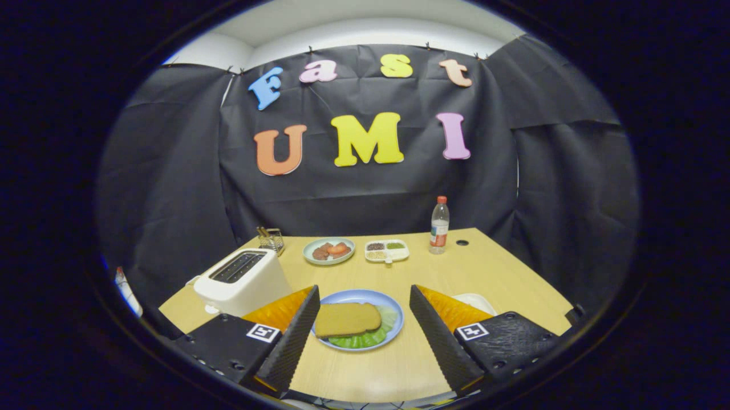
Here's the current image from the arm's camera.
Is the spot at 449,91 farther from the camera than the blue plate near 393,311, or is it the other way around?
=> the spot at 449,91
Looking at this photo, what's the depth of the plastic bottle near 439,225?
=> 59.6 centimetres
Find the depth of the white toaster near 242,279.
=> 23.3 centimetres
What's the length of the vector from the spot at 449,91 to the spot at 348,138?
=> 70.3 centimetres
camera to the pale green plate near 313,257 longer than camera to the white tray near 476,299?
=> yes
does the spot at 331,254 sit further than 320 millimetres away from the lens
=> yes
